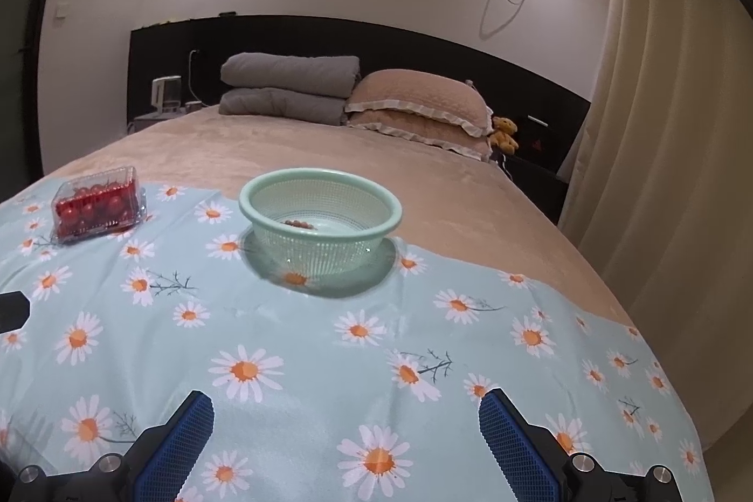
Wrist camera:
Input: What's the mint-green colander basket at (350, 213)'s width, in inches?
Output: The mint-green colander basket at (350, 213): about 7 inches.
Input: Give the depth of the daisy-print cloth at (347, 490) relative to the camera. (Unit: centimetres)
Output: Maybe 21 centimetres.
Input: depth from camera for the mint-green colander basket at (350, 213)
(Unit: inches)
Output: That's 20 inches.
